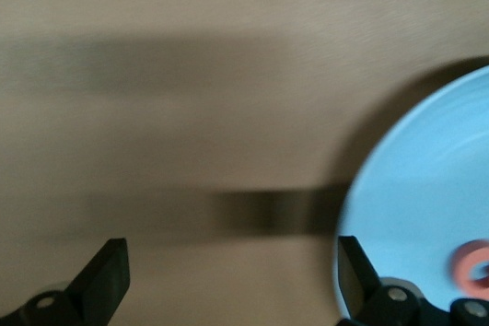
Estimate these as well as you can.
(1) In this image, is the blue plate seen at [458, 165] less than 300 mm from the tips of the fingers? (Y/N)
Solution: Y
